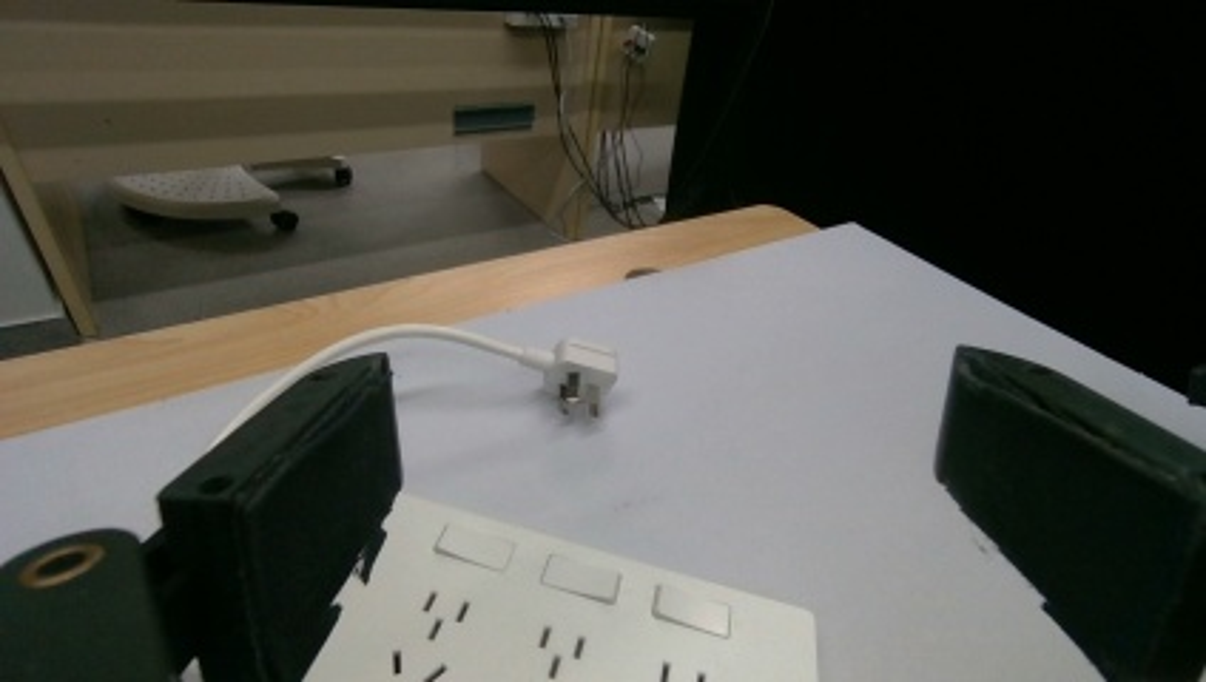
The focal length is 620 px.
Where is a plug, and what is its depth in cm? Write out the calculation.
Position in the image: (584, 370)
Edges: (551, 365), (606, 388)
Size in the image = √((606 − 551)² + (388 − 365)²) = 60 px
Real size ≈ 3.4 cm
Depth = focal length × real size / size in the image = 620 × 3.4 / 60 = 35.1 cm
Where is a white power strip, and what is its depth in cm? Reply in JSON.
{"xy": [490, 603], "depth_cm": 22.6}
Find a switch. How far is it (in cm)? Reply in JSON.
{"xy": [701, 615], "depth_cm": 23.3}
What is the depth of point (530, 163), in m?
1.918
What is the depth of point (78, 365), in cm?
35.5
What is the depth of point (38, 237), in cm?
112.4
